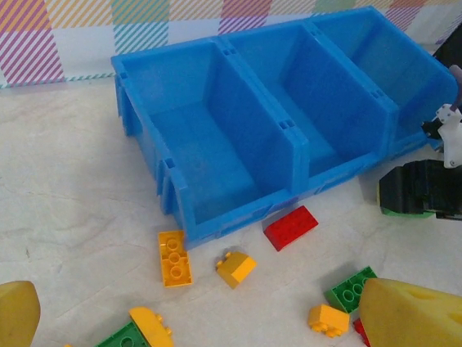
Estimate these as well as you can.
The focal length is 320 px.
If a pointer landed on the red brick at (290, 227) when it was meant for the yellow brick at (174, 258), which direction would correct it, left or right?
left

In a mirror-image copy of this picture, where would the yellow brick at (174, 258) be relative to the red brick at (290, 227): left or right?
right

